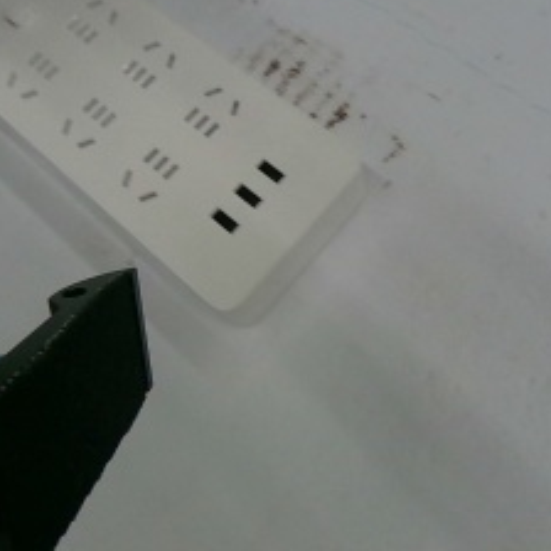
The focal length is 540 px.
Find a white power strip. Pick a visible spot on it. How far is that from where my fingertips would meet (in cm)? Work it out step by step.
Where the fingertips would meet: at (381, 286), depth ≈ 11.2 cm
White power strip: at (225, 180), depth ≈ 22.2 cm
Ahead = object depth − fingertip depth = 22.2 − 11.2 = 11.0 cm
Right of the fingertips ≈ -5.6 cm
Down from the fingertips ≈ -3.7 cm
Distance = √(ahead² + right² + down²) = √(11.0² + (-5.6)² + (-3.7)²) = 12.9 cm
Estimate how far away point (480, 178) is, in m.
0.244
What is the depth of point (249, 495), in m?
0.209
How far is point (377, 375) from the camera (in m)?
0.220
